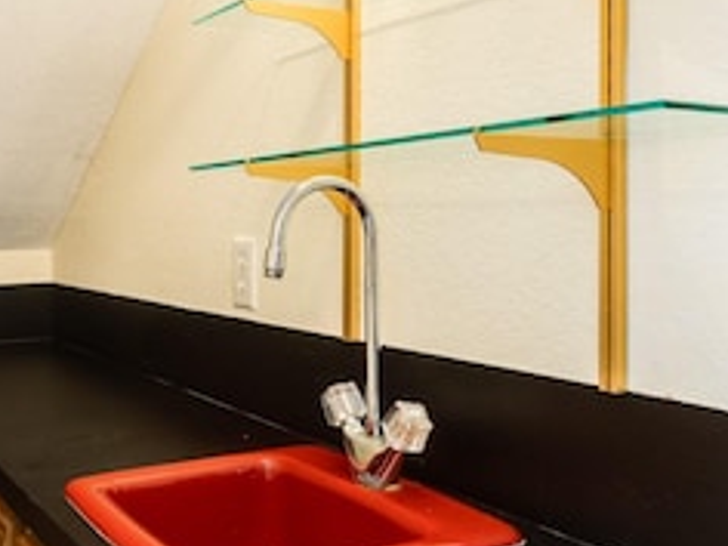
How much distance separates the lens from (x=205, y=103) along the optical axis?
178cm

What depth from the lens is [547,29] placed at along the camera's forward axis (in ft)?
3.71

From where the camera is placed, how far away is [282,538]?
4.37 feet

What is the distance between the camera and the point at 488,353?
1.21m

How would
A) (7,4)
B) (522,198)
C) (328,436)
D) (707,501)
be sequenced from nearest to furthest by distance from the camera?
(707,501) → (522,198) → (328,436) → (7,4)

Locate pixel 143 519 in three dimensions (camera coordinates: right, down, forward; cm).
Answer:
(-30, 34, 122)

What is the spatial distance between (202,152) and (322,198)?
433 millimetres

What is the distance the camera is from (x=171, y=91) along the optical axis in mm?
1905

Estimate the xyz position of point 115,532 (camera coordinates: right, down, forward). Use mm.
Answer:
(-285, 294, 1008)

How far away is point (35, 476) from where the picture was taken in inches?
48.1

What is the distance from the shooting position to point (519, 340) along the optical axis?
3.86ft

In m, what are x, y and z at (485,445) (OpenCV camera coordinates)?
(0.14, 0.21, 1.21)

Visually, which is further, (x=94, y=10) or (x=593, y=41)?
(x=94, y=10)

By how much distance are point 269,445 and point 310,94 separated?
57 cm

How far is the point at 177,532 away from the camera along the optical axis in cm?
127

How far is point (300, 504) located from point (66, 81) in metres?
1.19

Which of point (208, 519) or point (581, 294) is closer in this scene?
point (581, 294)

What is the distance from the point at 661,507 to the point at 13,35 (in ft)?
4.93

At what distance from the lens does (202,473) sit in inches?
51.1

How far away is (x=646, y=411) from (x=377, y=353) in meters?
0.36

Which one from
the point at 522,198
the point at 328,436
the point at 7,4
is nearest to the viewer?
the point at 522,198

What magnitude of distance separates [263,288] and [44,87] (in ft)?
2.67

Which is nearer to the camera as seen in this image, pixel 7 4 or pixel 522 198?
pixel 522 198
